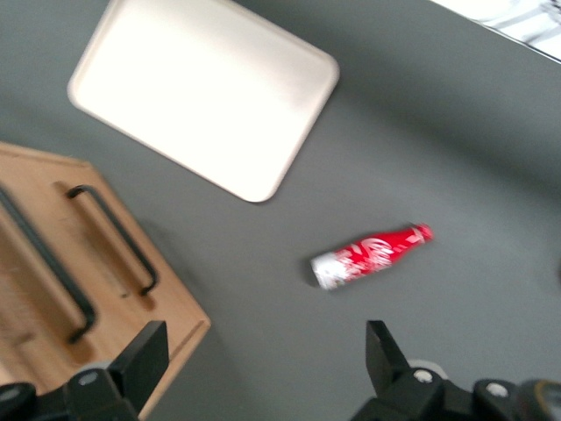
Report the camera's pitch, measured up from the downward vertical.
3°

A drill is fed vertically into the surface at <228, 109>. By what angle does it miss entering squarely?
0°

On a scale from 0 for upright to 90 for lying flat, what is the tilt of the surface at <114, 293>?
1°

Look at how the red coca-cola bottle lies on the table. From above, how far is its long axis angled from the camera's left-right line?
21°

